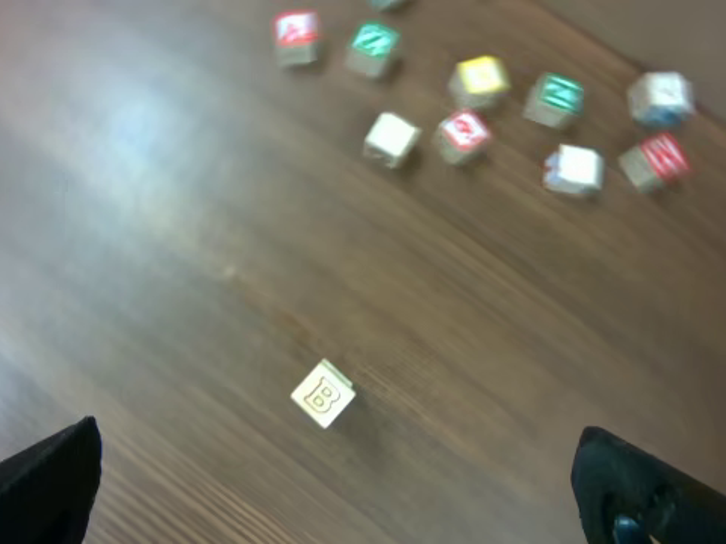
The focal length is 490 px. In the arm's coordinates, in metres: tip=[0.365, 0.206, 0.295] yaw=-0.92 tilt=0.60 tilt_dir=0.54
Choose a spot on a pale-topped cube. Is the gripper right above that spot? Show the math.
Pale-topped cube: at (322, 395)
Spot straight below the gripper: (308, 378)
Error right in the picture ≈ 0.011 m
Error up in the picture ≈ -0.012 m
Picture right, in the arm's axes = (cos(yaw), sin(yaw)) = (cos(-0.92), sin(-0.92)) = (0.606, -0.796)
Picture up, in the arm's axes = (-sin(yaw), cos(yaw)) = (0.796, 0.606)
Move = error right · picture right + error up · picture up = 0.011 · (0.606, -0.796) + (-0.012) · (0.796, 0.606) = (-0.003, -0.016) m
Goal = tip + move = (0.365, 0.206) + (-0.003, -0.016) = (0.362, 0.190) m
Length of the move = √((-0.003)² + (-0.016)²) = 0.016 m
Lined up (within 0.02 m)? 0.016 < 0.02, so yes
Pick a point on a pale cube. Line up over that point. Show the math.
Pale cube: at (575, 165)
Spot straight below the gripper: (308, 378)
Error right in the picture ≈ 0.217 m
Error up in the picture ≈ 0.175 m
Picture right, in the arm's axes = (cos(yaw), sin(yaw)) = (cos(-0.92), sin(-0.92)) = (0.606, -0.796)
Picture up, in the arm's axes = (-sin(yaw), cos(yaw)) = (0.796, 0.606)
Move = error right · picture right + error up · picture up = 0.217 · (0.606, -0.796) + 0.175 · (0.796, 0.606) = (0.271, -0.067) m
Goal = tip + move = (0.365, 0.206) + (0.271, -0.067) = (0.636, 0.139) m
Length of the move = √(0.271² + (-0.067)²) = 0.279 m
Lined up before the move (within 0.02 m)? 0.279 ≥ 0.02, so no
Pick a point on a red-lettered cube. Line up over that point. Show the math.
Red-lettered cube: at (655, 166)
Spot straight below the gripper: (308, 378)
Error right in the picture ≈ 0.288 m
Error up in the picture ≈ 0.175 m
Picture right, in the arm's axes = (cos(yaw), sin(yaw)) = (cos(-0.92), sin(-0.92)) = (0.606, -0.796)
Picture up, in the arm's axes = (-sin(yaw), cos(yaw)) = (0.796, 0.606)
Move = error right · picture right + error up · picture up = 0.288 · (0.606, -0.796) + 0.175 · (0.796, 0.606) = (0.314, -0.123) m
Goal = tip + move = (0.365, 0.206) + (0.314, -0.123) = (0.679, 0.083) m
Length of the move = √(0.314² + (-0.123)²) = 0.337 m
Lined up before the move (within 0.02 m)? 0.337 ≥ 0.02, so no
